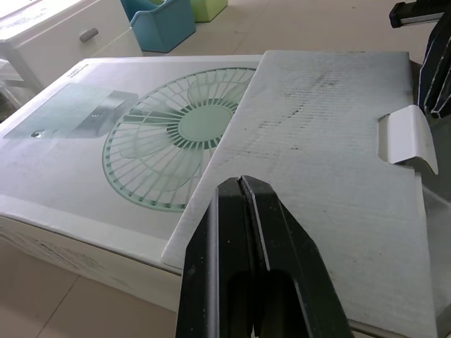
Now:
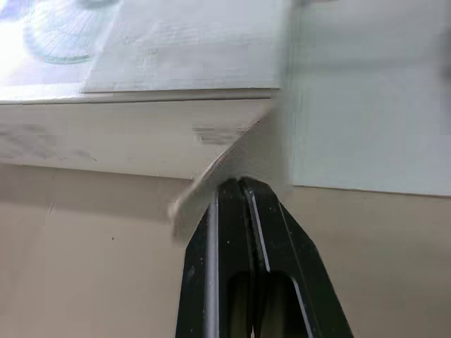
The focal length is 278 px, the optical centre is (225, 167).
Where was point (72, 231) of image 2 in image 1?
out of view
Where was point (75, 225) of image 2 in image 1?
out of view
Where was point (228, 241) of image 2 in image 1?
on the gripper
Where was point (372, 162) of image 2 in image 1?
out of view
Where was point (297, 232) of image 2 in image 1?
on the gripper
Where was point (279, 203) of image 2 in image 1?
on the gripper
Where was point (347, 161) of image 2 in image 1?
out of view
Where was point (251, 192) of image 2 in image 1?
on the gripper
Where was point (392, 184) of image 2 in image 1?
out of view
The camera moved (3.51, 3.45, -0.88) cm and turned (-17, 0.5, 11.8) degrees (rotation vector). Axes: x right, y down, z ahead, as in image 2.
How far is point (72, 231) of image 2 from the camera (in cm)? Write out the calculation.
Same point in image 1: out of view, so can't triangulate
Depth by eye: about 18.7 cm
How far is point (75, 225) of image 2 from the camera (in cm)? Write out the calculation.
Same point in image 1: out of view, so can't triangulate
Depth by eye: about 18.8 cm
